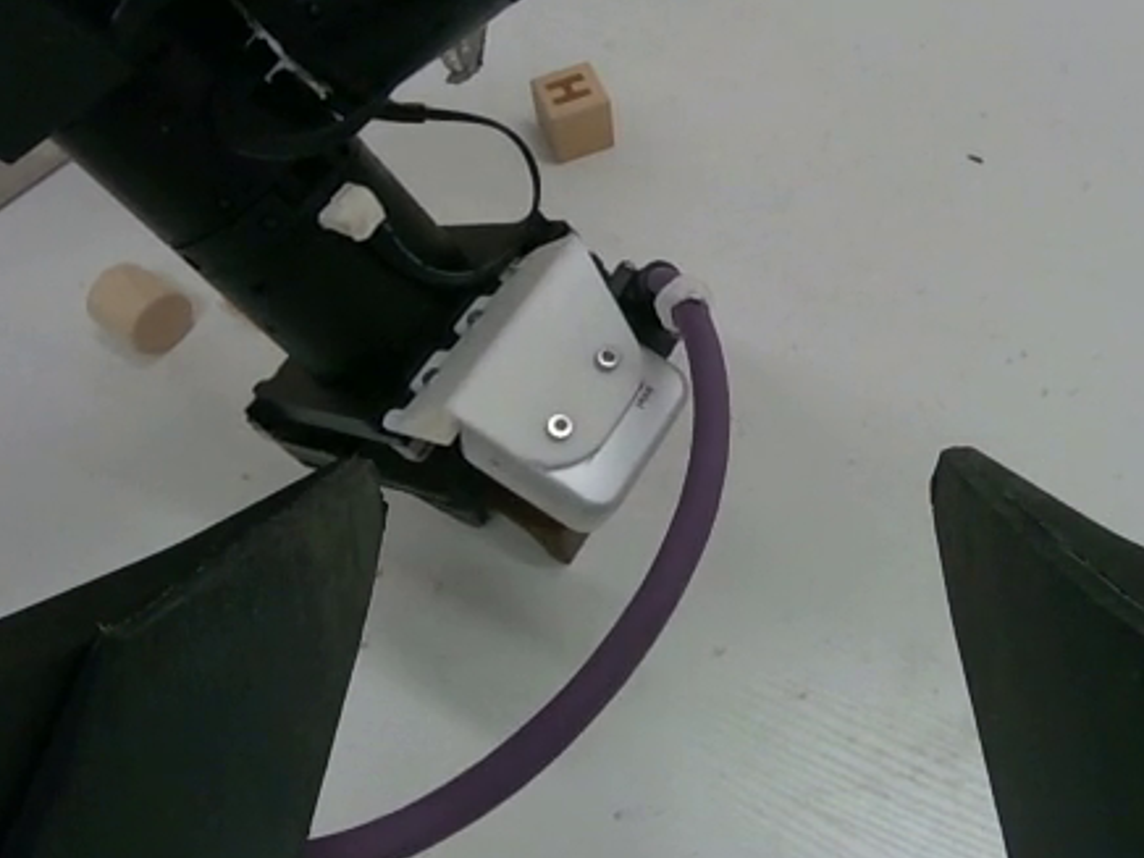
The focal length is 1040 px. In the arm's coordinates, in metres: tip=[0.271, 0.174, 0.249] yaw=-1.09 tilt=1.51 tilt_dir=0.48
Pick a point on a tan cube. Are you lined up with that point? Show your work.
Tan cube: at (573, 108)
Spot straight below the gripper: (692, 822)
Gap right in the image ~ -0.051 m
Gap up in the image ~ 0.294 m
Image right, in the arm's axes = (cos(yaw), sin(yaw)) = (cos(-1.09), sin(-1.09)) = (0.462, -0.887)
Image up, in the arm's axes = (-sin(yaw), cos(yaw)) = (0.887, 0.462)
Move = gap right * image right + gap up * image up = -0.051 * (0.462, -0.887) + 0.294 * (0.887, 0.462) = (0.237, 0.181) m
New position = tip + move = (0.271, 0.174) + (0.237, 0.181) = (0.508, 0.355) m
Length of the move = sqrt(0.237**2 + 0.181**2) = 0.298 m
Lined up (within 0.02 m)? 0.298 >= 0.02, so no
